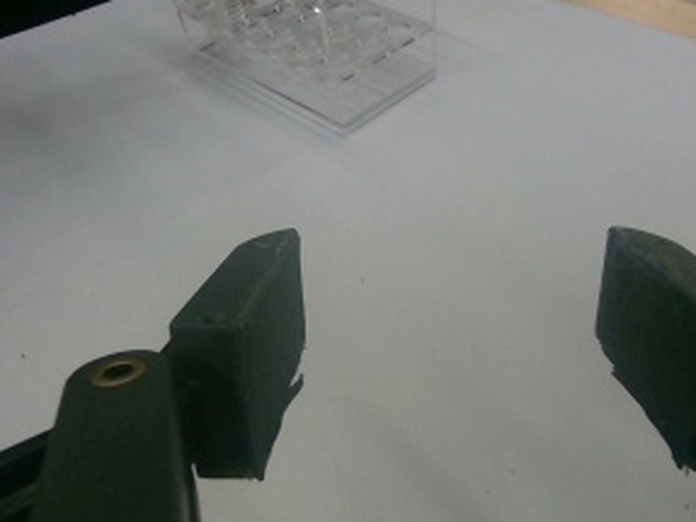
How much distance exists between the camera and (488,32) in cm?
35.8

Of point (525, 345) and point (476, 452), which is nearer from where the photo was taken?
point (476, 452)

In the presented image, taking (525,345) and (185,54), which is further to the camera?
(185,54)

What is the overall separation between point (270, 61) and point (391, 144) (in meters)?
0.121

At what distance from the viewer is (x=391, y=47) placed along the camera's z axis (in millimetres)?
293

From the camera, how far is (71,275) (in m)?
0.251

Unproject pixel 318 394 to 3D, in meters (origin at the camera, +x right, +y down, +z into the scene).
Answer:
(-0.010, 0.048, 0.193)

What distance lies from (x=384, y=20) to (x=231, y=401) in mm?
290

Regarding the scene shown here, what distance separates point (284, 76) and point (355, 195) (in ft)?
0.391

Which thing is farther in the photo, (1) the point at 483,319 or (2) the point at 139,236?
(2) the point at 139,236

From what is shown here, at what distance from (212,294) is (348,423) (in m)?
0.117

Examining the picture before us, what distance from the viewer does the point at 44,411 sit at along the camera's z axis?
0.205 metres

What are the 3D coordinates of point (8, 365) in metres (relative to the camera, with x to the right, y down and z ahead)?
(-0.131, 0.041, 0.222)

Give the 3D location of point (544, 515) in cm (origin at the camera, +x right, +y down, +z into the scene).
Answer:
(6.0, 7.8, 15.4)

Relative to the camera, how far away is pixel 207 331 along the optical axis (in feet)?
0.238

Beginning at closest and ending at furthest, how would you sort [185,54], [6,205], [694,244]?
[694,244], [6,205], [185,54]

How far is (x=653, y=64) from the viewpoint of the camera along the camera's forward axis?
0.308 meters

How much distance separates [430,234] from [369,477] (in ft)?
0.366

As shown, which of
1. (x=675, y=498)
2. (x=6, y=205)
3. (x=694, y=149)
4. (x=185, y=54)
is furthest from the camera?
(x=185, y=54)

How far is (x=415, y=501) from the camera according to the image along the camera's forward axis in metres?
0.163

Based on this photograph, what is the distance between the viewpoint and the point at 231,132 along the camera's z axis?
312mm

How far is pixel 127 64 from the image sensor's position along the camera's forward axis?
382mm

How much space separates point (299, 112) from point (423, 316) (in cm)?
16.5
